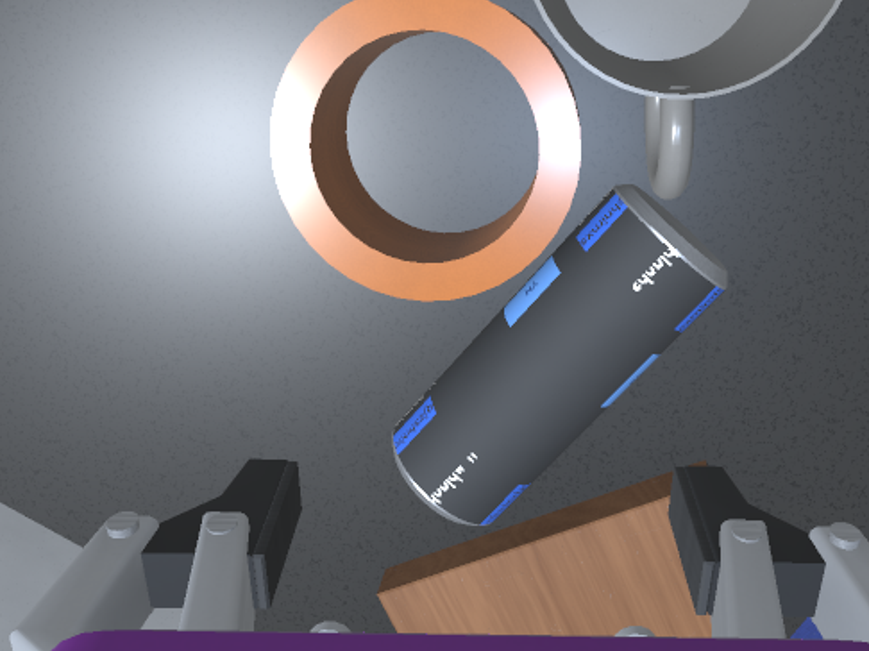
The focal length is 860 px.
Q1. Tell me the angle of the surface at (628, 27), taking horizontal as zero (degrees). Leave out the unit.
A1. 0

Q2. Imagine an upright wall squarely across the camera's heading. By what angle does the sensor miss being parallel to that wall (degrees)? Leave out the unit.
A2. 69

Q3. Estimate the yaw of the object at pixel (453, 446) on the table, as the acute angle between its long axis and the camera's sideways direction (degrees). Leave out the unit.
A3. 51

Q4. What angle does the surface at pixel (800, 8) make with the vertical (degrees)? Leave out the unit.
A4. 5

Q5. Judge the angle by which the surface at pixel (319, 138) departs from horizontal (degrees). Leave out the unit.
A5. 90

